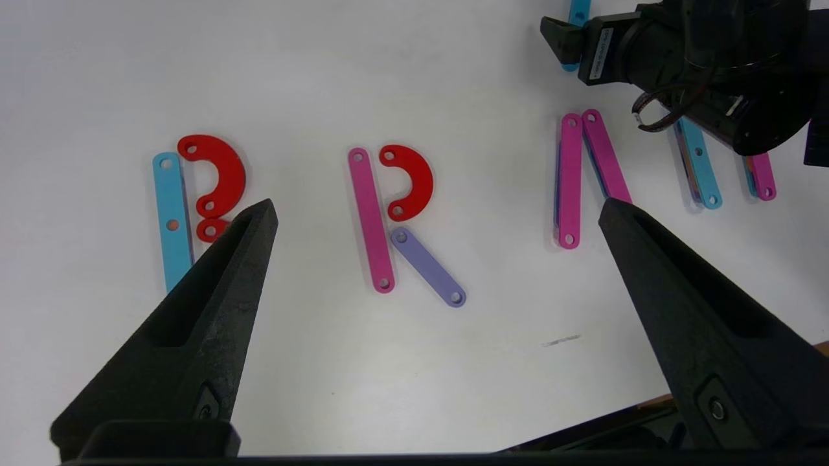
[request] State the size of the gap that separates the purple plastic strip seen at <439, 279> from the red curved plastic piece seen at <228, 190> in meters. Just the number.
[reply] 0.130
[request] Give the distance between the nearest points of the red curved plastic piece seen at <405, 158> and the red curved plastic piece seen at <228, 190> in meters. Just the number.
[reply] 0.115
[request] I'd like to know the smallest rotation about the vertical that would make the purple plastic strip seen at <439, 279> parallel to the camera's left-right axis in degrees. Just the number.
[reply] 47
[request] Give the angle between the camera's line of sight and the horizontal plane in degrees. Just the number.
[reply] 78
